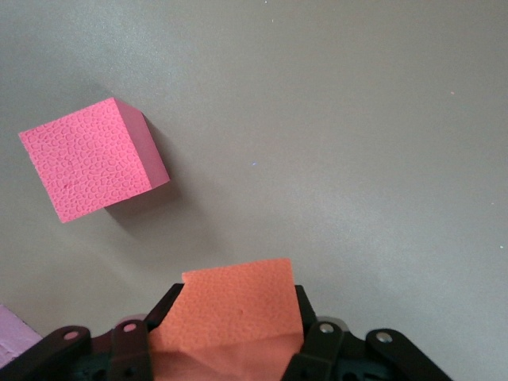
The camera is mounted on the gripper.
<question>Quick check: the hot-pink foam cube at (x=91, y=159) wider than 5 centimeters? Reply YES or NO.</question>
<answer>YES</answer>
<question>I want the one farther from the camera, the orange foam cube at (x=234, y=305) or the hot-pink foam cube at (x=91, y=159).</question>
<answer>The hot-pink foam cube, I'd say.</answer>
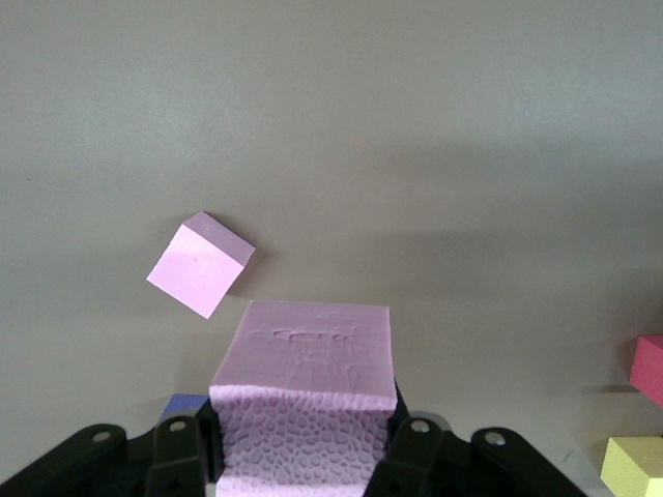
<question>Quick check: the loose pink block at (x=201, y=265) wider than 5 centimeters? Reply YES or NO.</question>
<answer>YES</answer>
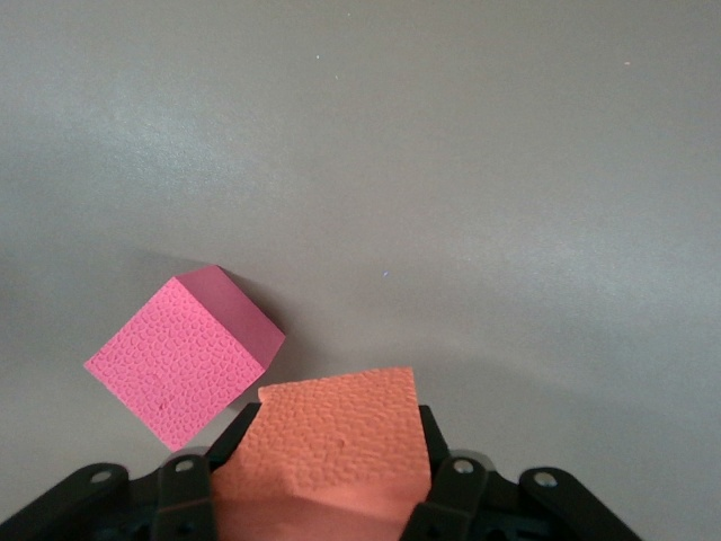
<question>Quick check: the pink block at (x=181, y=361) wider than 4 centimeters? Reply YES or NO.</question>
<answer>YES</answer>
